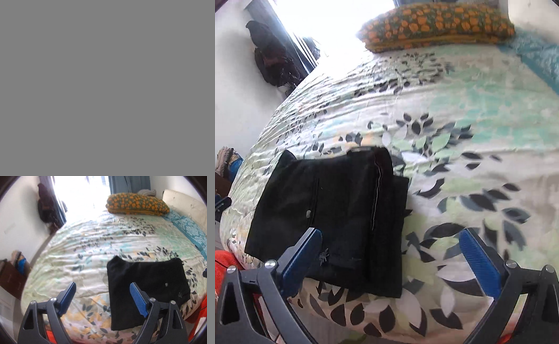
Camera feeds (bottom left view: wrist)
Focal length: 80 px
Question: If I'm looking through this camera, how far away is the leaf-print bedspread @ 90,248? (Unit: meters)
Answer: 0.480m

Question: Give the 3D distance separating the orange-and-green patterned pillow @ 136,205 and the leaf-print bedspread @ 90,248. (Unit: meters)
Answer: 0.878m

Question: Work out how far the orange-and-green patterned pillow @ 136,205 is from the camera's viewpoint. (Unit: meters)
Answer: 0.771m

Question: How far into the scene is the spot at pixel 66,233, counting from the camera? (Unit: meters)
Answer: 0.715m

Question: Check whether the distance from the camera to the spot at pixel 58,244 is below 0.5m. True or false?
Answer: false

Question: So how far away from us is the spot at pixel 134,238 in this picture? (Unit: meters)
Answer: 0.497m

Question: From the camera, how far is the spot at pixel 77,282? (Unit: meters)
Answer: 0.323m

